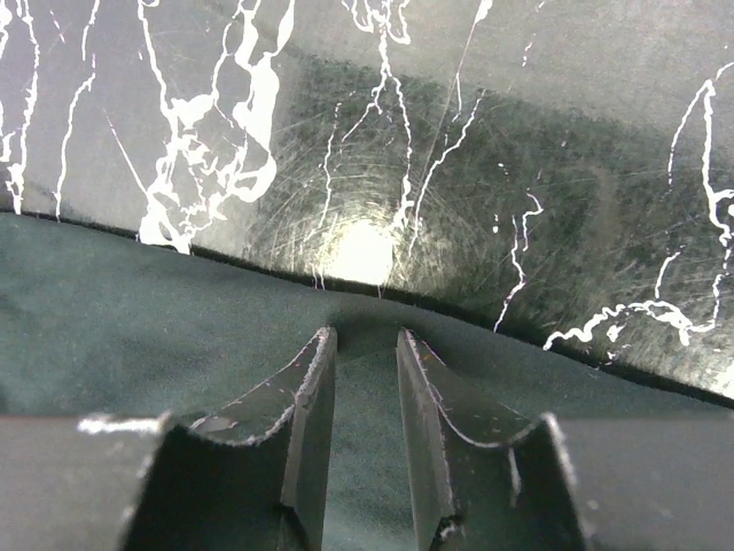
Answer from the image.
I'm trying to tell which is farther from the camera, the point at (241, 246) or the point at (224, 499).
point at (241, 246)
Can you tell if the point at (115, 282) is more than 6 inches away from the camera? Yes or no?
Yes.
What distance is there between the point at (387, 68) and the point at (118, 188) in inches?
5.0
